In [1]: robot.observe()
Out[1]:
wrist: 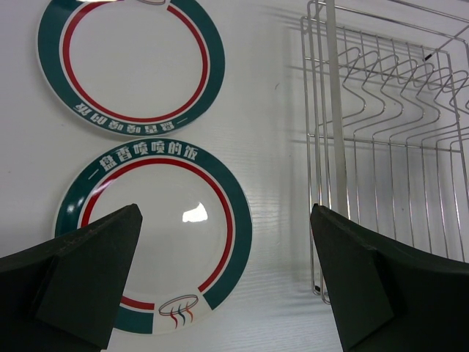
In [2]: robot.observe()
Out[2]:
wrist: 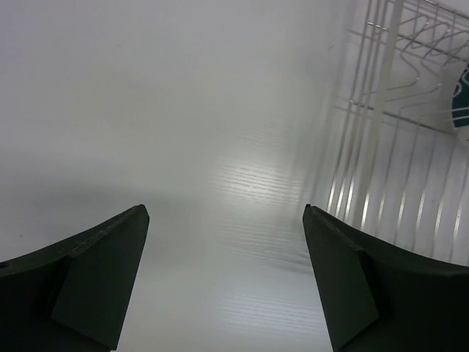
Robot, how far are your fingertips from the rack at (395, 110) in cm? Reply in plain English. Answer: Straight-line range from the fingertips to the rack at (395, 110): 34.8 cm.
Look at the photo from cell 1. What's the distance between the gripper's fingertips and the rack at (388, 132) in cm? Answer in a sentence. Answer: From the fingertips, the distance to the rack at (388, 132) comes to 37.7 cm.
